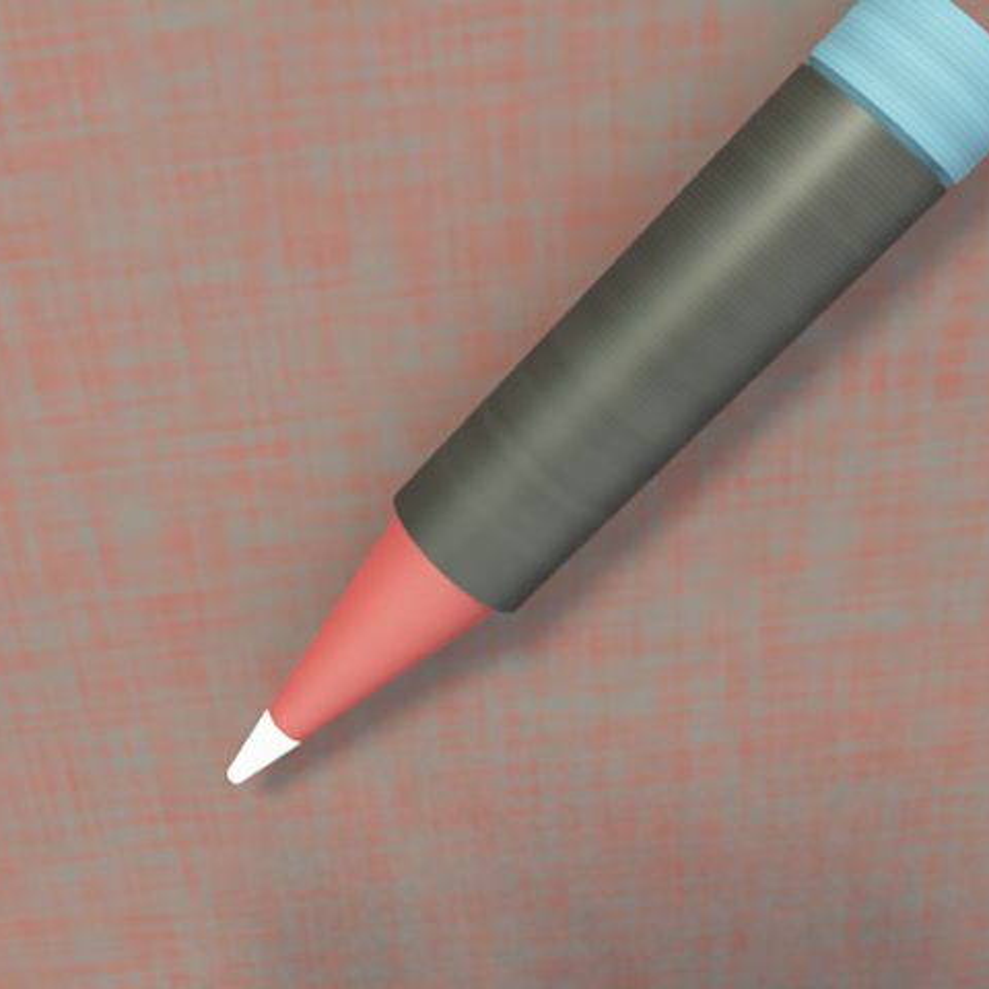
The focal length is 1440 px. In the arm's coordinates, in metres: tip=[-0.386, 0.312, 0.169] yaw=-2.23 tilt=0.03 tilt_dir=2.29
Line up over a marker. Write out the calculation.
Marker: pixel (664, 340)
Spot straight below the gripper: (399, 273)
Error right in the picture ≈ 0.025 m
Error up in the picture ≈ -0.002 m
Picture right, in the arm's axes = (cos(yaw), sin(yaw)) = (cos(-2.23), sin(-2.23)) = (-0.612, -0.790)
Picture up, in the arm's axes = (-sin(yaw), cos(yaw)) = (0.790, -0.612)
Move = error right × picture right + error up × picture up = 0.025 × (-0.612, -0.790) + (-0.002) × (0.790, -0.612) = (-0.017, -0.019) m
Goal = tip + move = (-0.386, 0.312) + (-0.017, -0.019) = (-0.403, 0.293) m
Distance to move = √((-0.017)² + (-0.019)²) = 0.025 m
Already lined up (within 0.02 m)? 0.025 ≥ 0.02, so no
